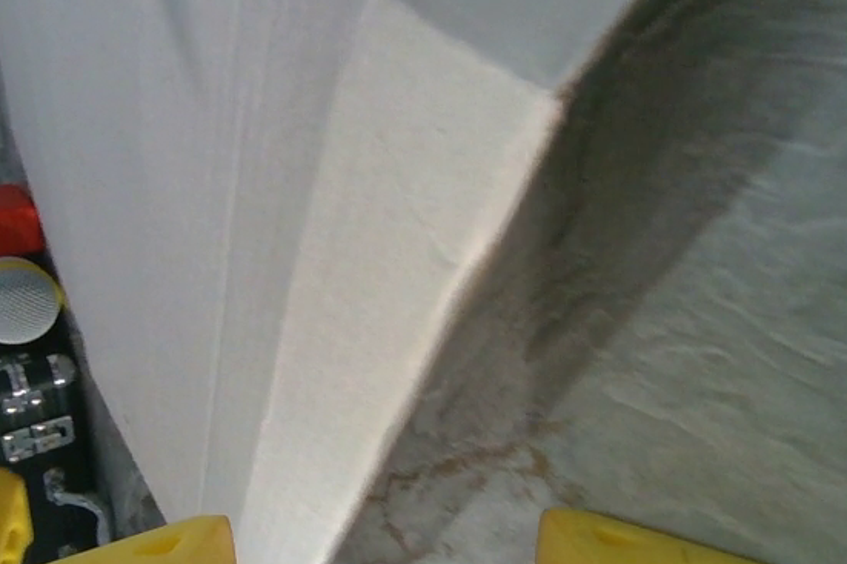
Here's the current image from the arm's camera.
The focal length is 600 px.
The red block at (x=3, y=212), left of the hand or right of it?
Left for the red block at (x=3, y=212).

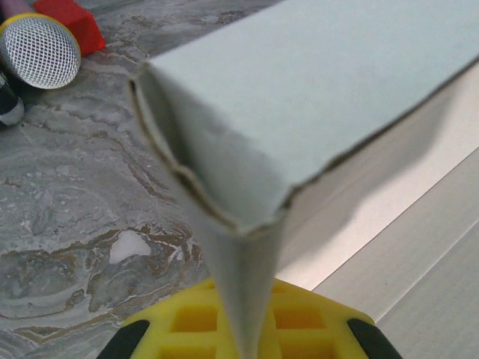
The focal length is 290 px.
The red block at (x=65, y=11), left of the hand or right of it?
Left for the red block at (x=65, y=11).

